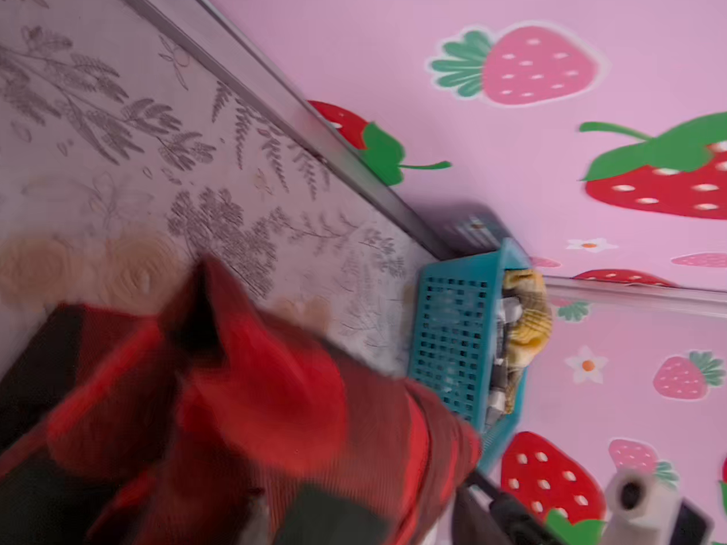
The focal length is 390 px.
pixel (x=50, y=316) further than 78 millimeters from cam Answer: Yep
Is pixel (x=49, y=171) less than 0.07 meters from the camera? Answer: Nope
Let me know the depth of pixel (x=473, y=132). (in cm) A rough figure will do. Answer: Approximately 30 centimeters
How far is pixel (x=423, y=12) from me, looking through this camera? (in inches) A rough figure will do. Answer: Approximately 8 inches
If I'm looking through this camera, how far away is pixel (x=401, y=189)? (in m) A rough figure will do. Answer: Approximately 0.40 meters
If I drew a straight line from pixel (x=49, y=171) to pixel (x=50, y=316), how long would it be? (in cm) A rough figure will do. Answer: Approximately 6 centimeters
